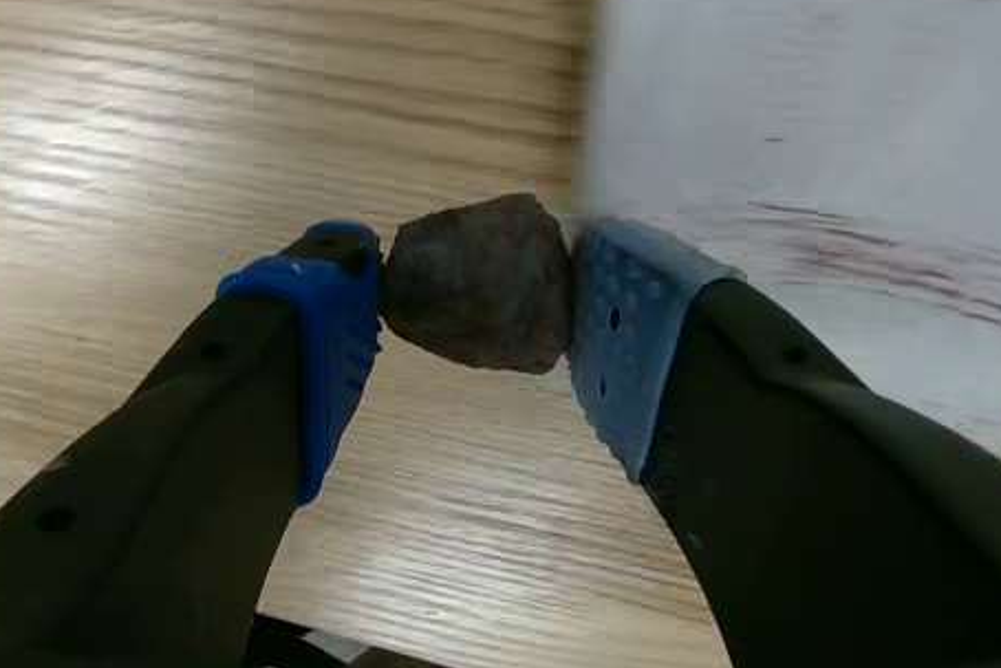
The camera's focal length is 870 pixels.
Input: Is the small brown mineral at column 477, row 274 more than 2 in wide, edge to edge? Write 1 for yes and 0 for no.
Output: 0
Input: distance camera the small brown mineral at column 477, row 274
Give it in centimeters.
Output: I'd estimate 13 cm.
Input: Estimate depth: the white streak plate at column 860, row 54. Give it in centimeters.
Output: About 9 cm from the camera.
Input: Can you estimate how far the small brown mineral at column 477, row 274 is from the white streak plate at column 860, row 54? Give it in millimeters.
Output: 57 mm
